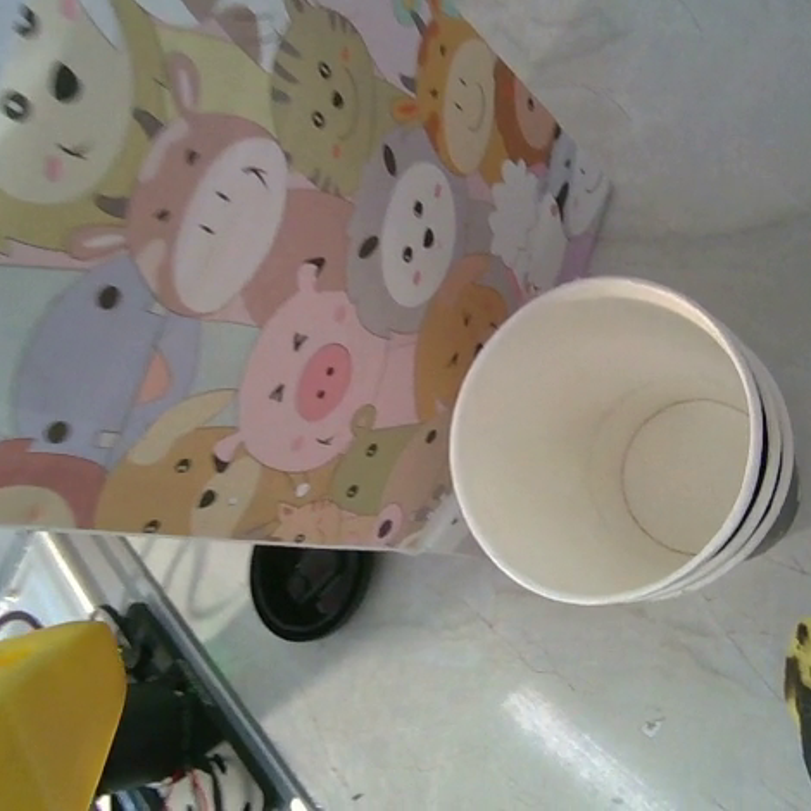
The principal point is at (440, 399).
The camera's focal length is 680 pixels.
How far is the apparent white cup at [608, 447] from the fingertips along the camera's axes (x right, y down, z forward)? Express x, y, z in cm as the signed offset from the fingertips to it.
(7.0, -1.4, 19.8)

